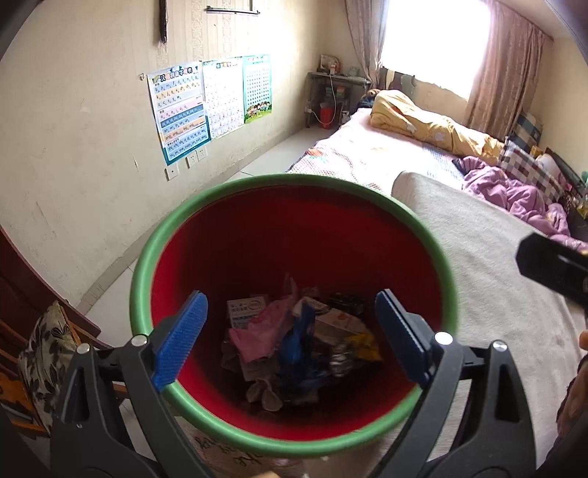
(1) Compare the depth of the bed @ (368, 154) and the red bin @ (294, 257). Which is farther?
A. the red bin
B. the bed
Solution: B
(2) Give the 3D distance separating the bed @ (368, 154) and the red bin @ (294, 257).
A. 104.5 centimetres
B. 179.8 centimetres
Solution: A
(3) Say which is more distant from the camera: the spot at (298, 408) or the spot at (250, 147).
A. the spot at (250, 147)
B. the spot at (298, 408)
Solution: A
(4) what depth is the spot at (408, 283) at
A. 19.6 centimetres
B. 34.8 centimetres
Solution: A
(5) Compute the depth of the spot at (412, 78) in camera coordinates.
A. 92.3 centimetres
B. 45.0 centimetres
C. 189.2 centimetres
Solution: C
(6) If I'm looking through this camera, how far away is the spot at (175, 372)?
A. 13.3 centimetres
B. 6.7 centimetres
Solution: B
(7) From this vantage point, how far off is the spot at (128, 334)?
A. 156.8 centimetres
B. 44.3 centimetres
C. 83.4 centimetres
D. 295.0 centimetres
Solution: C
(8) How far would I have to move to get from the spot at (128, 334) to the spot at (408, 283) in a straight line?
A. 123.9 centimetres
B. 71.1 centimetres
Solution: A
